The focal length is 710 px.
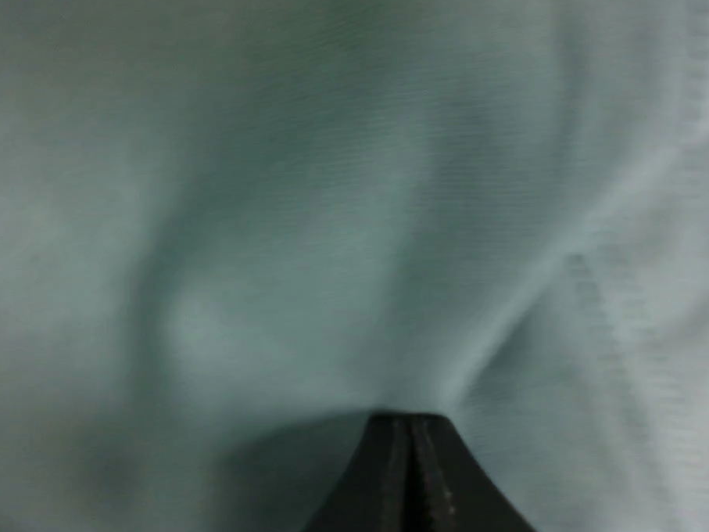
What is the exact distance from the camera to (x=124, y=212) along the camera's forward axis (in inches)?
4.32

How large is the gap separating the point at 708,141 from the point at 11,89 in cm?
10.5

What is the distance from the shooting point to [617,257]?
11.3 centimetres

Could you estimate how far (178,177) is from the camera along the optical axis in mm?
109

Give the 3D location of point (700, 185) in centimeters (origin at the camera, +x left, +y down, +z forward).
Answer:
(-5.6, -1.3, 11.3)

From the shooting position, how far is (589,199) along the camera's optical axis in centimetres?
10.9

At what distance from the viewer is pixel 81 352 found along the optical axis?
110mm

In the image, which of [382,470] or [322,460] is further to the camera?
[322,460]

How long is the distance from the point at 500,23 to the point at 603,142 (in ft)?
0.078

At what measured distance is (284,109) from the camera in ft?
0.349

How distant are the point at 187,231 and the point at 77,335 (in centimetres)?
2.3

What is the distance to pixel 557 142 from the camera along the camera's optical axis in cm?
10.6

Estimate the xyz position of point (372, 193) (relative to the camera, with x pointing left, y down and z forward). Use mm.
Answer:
(-3, -11, 107)

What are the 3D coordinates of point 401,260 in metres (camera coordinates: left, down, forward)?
(-0.007, -0.001, 0.109)

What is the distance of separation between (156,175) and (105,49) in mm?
19

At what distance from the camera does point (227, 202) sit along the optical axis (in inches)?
4.30

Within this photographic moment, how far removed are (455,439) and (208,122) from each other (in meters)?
0.059

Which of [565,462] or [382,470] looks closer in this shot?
[382,470]

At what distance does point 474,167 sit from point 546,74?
0.67 inches

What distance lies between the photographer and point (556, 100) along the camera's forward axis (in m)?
0.105
